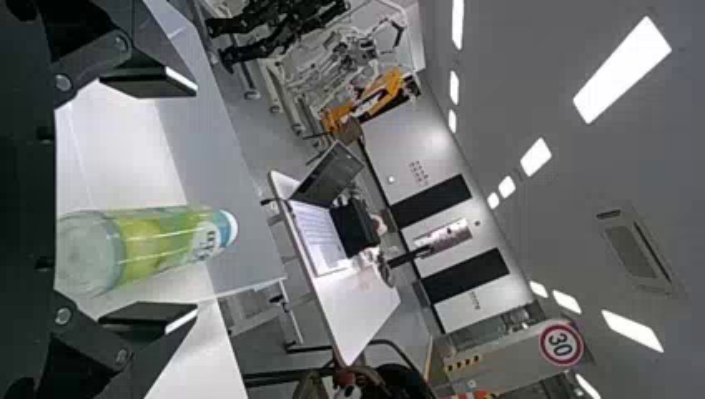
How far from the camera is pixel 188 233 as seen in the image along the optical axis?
0.917ft

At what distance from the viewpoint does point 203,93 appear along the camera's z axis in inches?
18.44

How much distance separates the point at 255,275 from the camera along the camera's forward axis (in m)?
0.411

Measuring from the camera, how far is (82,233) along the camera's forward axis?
0.684ft

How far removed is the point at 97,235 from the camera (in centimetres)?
21.3

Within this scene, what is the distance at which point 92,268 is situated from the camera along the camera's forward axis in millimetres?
208

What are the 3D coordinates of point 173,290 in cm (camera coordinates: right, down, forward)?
(-18.5, 9.3, 36.2)

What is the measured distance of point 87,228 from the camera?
0.211 m

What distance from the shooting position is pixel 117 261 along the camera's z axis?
0.219 meters

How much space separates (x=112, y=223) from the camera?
0.732 ft
